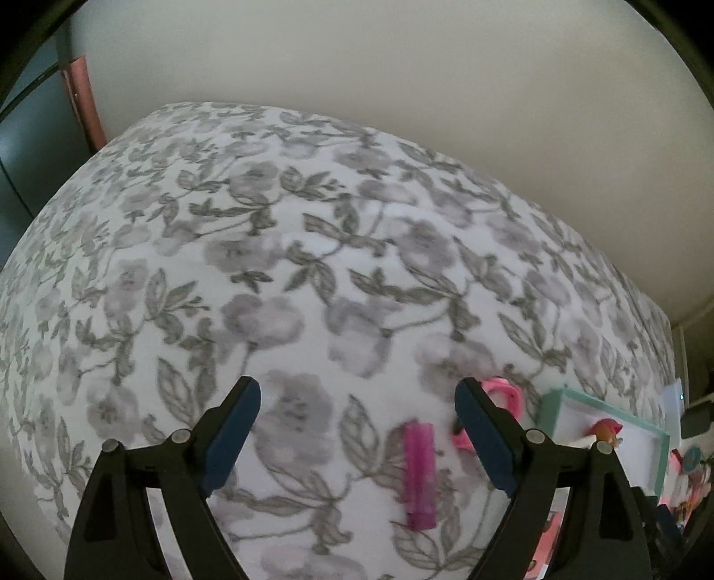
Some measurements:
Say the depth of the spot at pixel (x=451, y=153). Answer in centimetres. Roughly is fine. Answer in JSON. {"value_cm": 36}
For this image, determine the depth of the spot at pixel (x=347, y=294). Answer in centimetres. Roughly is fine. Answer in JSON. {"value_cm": 22}
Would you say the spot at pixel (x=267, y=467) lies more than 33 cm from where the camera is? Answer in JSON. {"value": false}
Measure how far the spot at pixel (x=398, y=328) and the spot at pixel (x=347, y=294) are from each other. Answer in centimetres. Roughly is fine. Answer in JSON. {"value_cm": 5}
